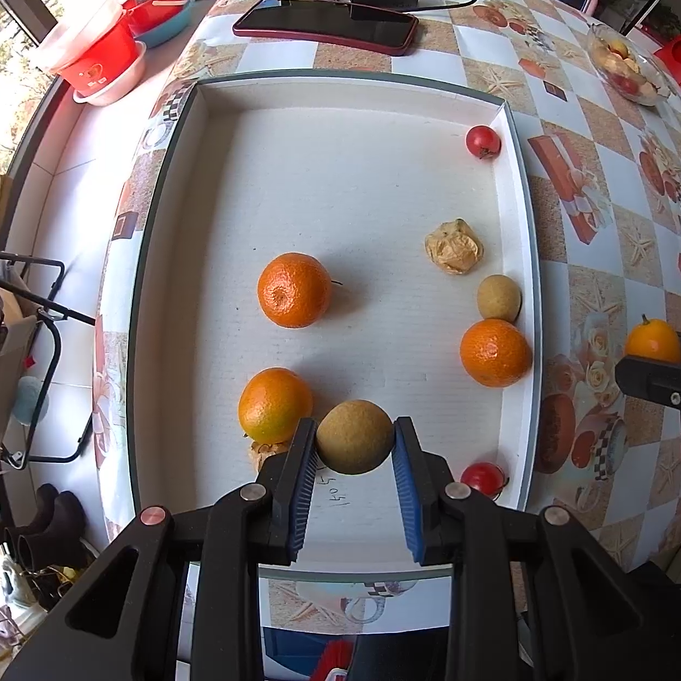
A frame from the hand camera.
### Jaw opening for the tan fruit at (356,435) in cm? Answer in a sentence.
The span of the tan fruit at (356,435) from edge to edge is 2.6cm.

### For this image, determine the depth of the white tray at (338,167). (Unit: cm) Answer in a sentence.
The distance between the lens and the white tray at (338,167) is 18.6cm.

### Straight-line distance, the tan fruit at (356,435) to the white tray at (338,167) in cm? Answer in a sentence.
The tan fruit at (356,435) and the white tray at (338,167) sit about 16.1cm from each other.

